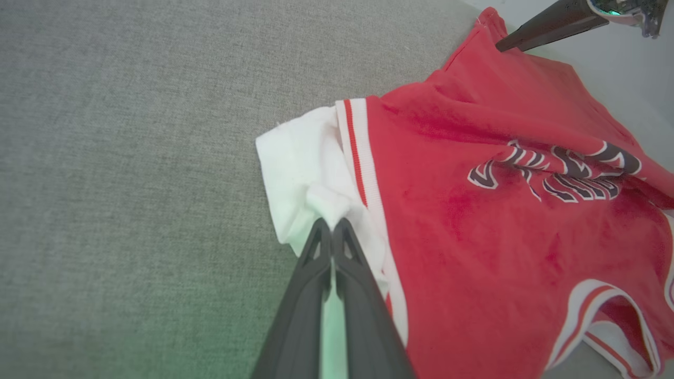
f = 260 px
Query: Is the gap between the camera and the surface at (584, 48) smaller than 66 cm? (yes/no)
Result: yes
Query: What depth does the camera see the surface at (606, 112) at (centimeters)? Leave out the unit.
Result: 25.5
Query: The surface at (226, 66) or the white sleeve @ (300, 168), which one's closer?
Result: white sleeve @ (300, 168)
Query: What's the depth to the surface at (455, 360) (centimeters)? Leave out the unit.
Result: 11.0
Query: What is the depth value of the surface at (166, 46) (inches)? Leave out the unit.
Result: 5.4
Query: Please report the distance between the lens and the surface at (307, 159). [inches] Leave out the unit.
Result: 4.7
